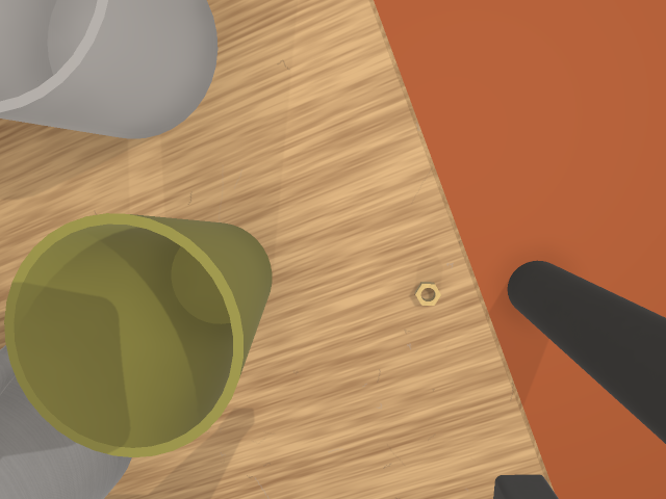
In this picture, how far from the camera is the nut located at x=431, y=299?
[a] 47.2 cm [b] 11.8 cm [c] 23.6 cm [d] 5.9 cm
[c] 23.6 cm
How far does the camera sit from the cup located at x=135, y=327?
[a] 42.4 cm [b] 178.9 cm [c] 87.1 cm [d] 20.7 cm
[d] 20.7 cm
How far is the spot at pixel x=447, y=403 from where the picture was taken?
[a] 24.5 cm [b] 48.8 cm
[a] 24.5 cm
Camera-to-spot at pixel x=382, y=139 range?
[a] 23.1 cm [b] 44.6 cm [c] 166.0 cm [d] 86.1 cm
[a] 23.1 cm
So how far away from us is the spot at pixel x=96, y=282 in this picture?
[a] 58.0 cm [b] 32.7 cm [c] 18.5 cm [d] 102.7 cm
[c] 18.5 cm
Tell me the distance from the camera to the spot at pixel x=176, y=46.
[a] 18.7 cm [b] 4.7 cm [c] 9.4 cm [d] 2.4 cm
[a] 18.7 cm
